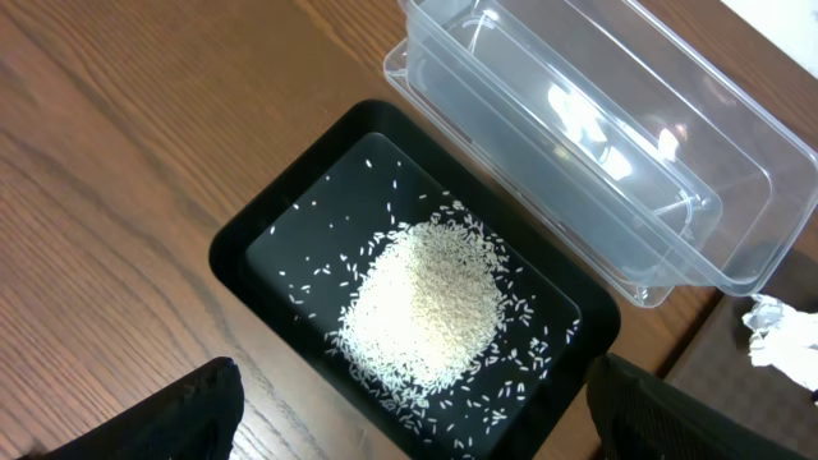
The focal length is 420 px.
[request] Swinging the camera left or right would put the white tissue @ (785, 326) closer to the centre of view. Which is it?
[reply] Right.
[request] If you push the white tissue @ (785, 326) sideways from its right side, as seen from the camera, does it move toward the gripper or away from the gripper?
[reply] Toward the gripper.
